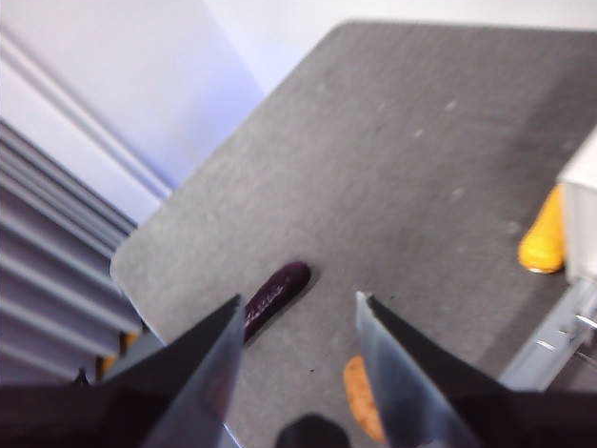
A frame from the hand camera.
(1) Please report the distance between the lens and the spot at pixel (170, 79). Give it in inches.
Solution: 49.9 inches
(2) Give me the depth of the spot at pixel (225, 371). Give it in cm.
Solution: 8.5 centimeters
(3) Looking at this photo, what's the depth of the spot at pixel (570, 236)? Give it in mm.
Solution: 377 millimeters
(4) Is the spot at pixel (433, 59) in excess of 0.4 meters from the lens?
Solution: yes
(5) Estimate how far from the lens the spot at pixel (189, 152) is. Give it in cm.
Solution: 139.1 centimeters
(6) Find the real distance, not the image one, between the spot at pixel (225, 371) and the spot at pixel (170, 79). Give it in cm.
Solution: 131.7 centimeters
